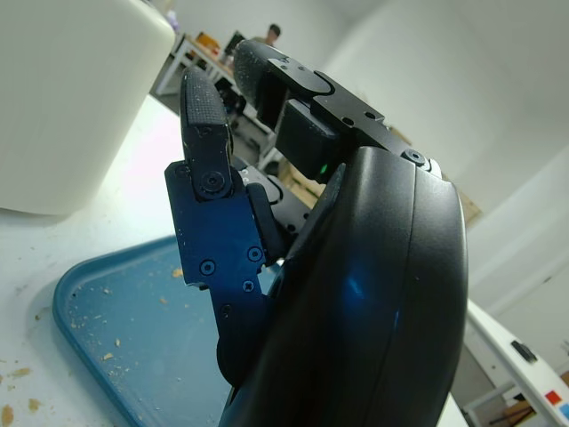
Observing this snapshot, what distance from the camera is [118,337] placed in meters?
0.164

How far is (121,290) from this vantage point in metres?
0.188

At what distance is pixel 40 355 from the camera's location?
13.4cm

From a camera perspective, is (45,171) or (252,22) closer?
(45,171)

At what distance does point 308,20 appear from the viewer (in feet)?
8.733

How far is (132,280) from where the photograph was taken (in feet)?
0.656

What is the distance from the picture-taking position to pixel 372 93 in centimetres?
277.0

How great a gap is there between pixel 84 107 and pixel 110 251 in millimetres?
108

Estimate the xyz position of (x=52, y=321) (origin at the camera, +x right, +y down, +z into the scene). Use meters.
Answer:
(-0.127, 0.063, 0.149)

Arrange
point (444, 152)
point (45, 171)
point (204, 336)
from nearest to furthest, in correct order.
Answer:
point (45, 171)
point (204, 336)
point (444, 152)

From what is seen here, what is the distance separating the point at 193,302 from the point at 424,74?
3253 mm

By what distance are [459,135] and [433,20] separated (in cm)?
116.8

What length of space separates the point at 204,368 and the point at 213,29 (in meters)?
3.197

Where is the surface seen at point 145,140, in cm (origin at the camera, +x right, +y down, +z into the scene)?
(-19.0, -10.0, 38.6)

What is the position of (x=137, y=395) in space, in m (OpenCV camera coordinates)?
(-0.078, 0.103, 0.148)

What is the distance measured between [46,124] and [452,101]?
3.432m

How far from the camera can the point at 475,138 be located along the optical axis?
2902 mm

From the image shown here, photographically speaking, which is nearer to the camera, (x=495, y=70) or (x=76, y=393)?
(x=76, y=393)

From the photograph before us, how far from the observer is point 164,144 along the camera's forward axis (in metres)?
0.414

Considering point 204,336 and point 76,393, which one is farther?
point 204,336

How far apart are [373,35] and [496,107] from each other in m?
1.510

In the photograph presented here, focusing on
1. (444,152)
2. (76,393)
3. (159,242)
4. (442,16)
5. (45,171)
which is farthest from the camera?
(444,152)

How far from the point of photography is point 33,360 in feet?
0.428
